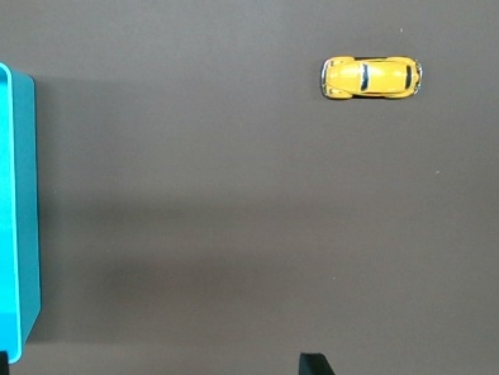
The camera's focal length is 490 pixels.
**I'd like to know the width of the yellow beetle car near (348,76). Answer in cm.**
4 cm

